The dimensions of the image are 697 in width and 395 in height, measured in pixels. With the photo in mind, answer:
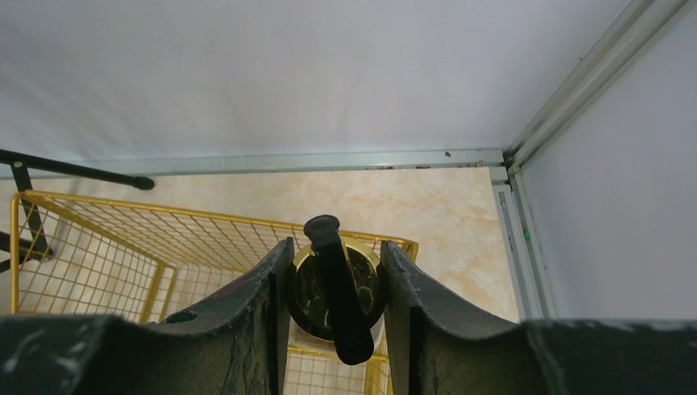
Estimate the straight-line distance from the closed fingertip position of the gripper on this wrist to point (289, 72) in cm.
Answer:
28.7

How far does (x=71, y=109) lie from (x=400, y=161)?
42.0cm

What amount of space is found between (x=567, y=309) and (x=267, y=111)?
0.461 meters

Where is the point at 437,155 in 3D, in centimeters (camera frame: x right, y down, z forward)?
(13.1, -6.5, 52.6)

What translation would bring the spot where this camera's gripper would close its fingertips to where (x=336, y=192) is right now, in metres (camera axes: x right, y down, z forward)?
(-0.013, -0.030, 0.340)

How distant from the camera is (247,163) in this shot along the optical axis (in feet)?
1.673

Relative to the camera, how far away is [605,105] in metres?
0.377

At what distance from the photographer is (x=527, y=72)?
39.8cm

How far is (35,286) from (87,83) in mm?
258

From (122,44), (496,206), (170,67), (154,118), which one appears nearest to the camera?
(122,44)

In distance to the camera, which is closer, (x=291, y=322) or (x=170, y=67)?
(x=291, y=322)

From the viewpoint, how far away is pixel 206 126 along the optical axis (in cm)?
46.0

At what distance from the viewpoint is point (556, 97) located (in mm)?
427

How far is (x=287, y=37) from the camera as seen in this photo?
34.0 cm

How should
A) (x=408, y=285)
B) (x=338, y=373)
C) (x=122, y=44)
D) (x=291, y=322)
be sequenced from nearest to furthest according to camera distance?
(x=408, y=285), (x=291, y=322), (x=122, y=44), (x=338, y=373)

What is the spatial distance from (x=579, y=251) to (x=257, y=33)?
0.441m

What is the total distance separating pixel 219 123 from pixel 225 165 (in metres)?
0.073

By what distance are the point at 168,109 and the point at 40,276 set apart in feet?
0.859

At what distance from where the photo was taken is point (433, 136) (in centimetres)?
50.3

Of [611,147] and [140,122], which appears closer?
[611,147]

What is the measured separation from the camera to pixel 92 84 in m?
0.385

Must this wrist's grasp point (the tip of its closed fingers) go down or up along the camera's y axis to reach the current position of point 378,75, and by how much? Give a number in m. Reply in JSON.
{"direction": "up", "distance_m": 0.157}

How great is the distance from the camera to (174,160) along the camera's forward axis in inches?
20.20

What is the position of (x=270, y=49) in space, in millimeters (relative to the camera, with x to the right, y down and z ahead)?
(-78, -150, 353)

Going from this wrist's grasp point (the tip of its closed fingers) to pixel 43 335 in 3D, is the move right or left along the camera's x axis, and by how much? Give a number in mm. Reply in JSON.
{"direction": "left", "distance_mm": 25}

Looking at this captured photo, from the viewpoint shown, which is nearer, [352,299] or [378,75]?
[352,299]

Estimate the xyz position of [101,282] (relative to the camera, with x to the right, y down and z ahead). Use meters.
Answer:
(-0.307, 0.102, 0.436)
